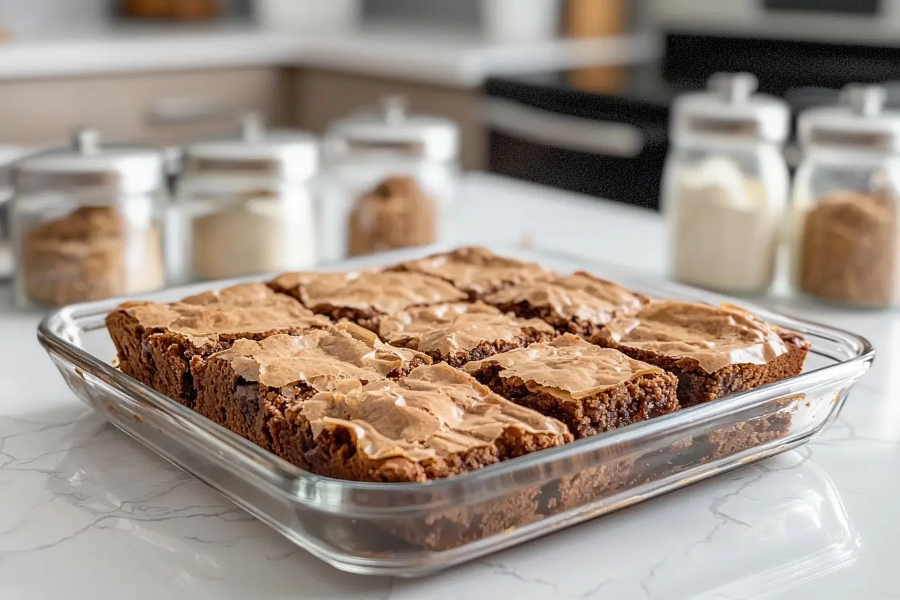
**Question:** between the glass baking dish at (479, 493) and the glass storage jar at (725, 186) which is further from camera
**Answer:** The glass storage jar.

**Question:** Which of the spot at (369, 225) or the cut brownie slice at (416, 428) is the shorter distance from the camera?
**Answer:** The cut brownie slice at (416, 428).

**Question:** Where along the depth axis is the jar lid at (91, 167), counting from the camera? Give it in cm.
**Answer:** 85.7 centimetres.

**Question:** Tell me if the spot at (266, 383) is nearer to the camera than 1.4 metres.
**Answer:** Yep.

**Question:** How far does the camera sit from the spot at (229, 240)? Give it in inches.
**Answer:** 36.0 inches.

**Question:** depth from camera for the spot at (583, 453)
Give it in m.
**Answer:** 0.608 metres.

